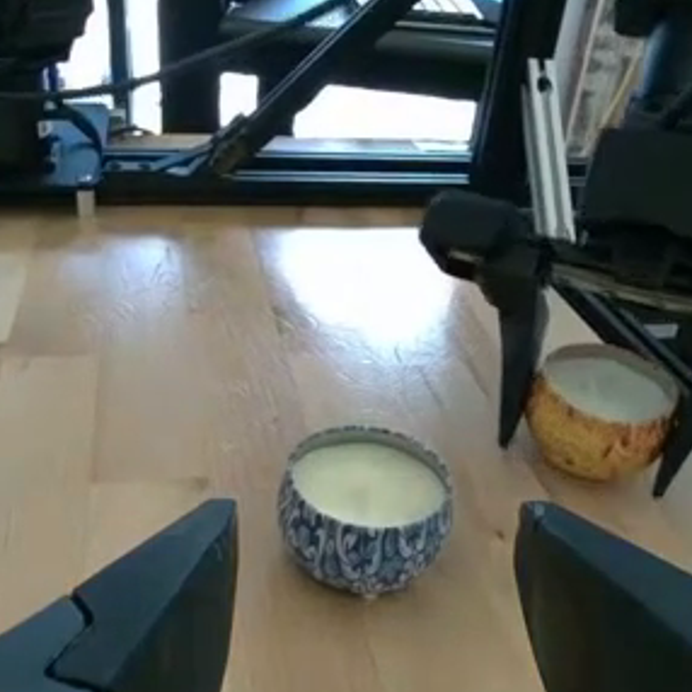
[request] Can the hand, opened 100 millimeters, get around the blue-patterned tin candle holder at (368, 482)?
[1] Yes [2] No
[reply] [1] Yes
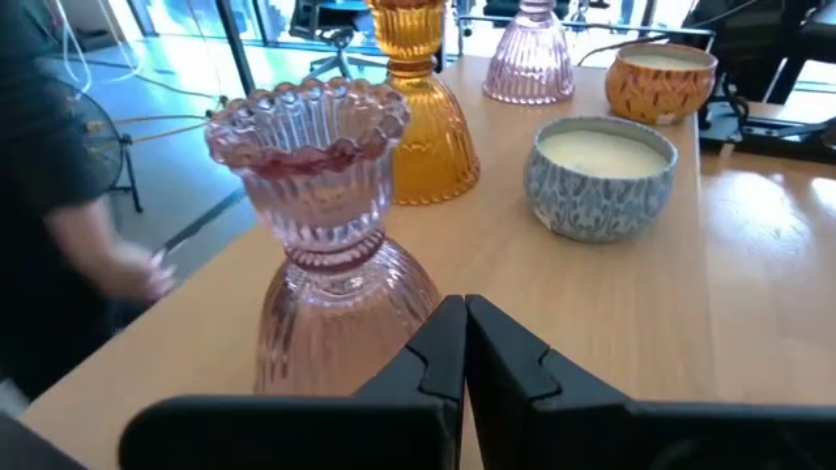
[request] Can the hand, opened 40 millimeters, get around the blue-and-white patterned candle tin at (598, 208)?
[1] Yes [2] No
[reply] [2] No
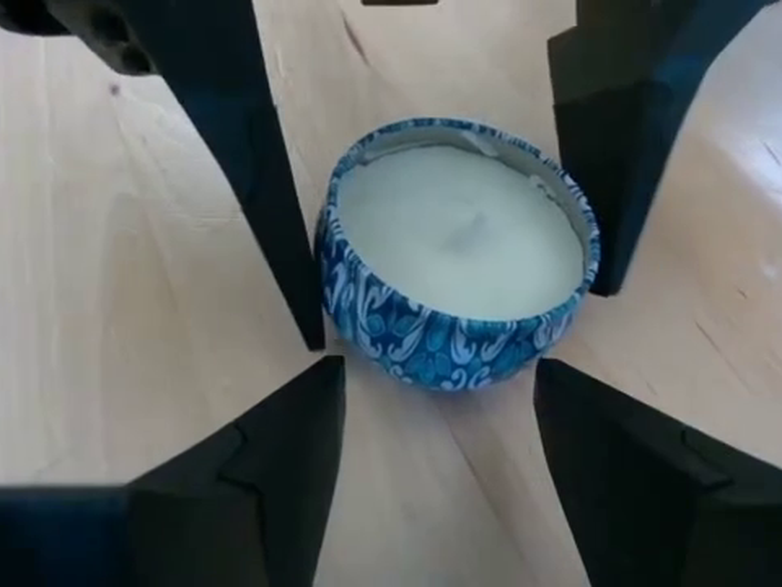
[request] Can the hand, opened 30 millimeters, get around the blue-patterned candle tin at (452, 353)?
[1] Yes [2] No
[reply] [2] No
